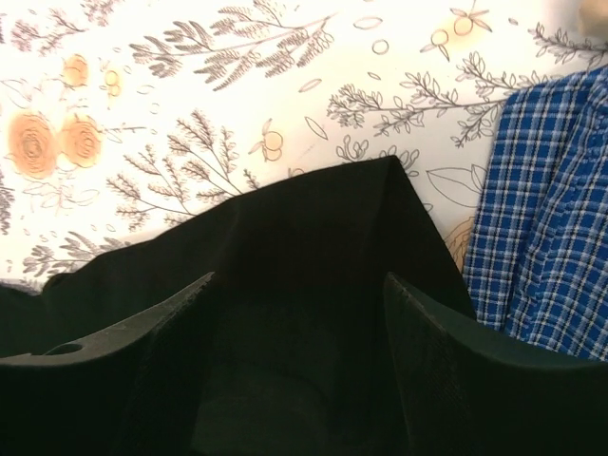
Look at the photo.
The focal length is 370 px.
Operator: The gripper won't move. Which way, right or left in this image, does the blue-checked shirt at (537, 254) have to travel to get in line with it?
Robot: left
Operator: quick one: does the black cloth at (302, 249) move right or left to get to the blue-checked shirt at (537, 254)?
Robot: right
